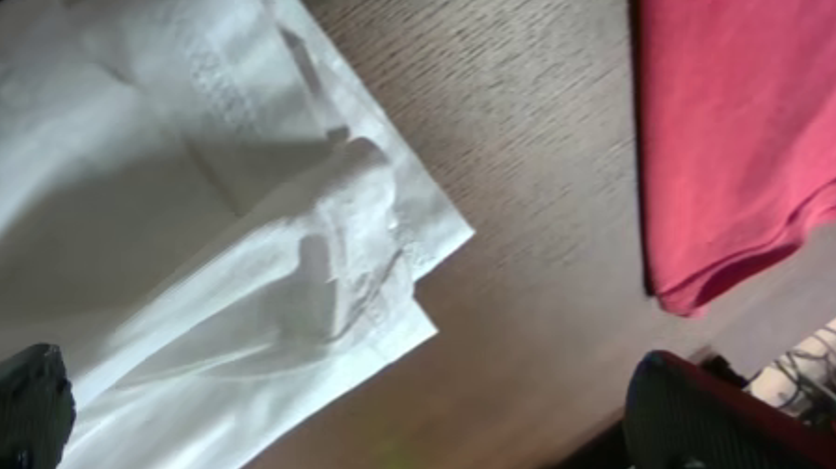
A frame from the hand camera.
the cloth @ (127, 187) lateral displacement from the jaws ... 49 mm left.
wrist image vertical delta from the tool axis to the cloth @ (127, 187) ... 10 mm up.
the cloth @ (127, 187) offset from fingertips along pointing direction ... 47 mm.
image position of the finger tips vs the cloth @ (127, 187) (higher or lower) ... Lower.
